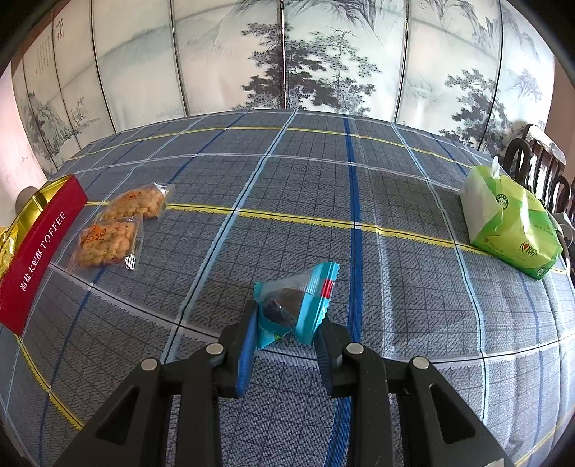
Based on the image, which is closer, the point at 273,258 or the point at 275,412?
the point at 275,412

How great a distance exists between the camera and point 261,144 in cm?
28.4

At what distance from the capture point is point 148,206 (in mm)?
178

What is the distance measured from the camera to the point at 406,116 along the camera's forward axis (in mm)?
745

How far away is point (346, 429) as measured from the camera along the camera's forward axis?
0.267ft

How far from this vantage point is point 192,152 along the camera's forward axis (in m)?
0.284

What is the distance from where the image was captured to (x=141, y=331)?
0.118 metres

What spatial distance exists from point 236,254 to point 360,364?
0.116 metres

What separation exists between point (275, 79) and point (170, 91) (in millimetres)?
518

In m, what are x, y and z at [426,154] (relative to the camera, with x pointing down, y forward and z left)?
(-0.156, 0.285, -0.236)

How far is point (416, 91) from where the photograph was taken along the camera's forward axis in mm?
635

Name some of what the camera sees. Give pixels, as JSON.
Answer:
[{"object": "folding screen", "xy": [288, 54]}]

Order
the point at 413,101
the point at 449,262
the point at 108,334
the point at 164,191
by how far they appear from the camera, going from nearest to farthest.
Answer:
1. the point at 108,334
2. the point at 449,262
3. the point at 164,191
4. the point at 413,101

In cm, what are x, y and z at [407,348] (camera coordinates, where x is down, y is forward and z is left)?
(6.0, 10.7, -7.4)

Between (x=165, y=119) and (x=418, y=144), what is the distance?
1122mm

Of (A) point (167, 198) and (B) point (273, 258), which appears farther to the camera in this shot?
(A) point (167, 198)

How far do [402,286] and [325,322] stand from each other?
0.075 m

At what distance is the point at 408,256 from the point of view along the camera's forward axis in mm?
153
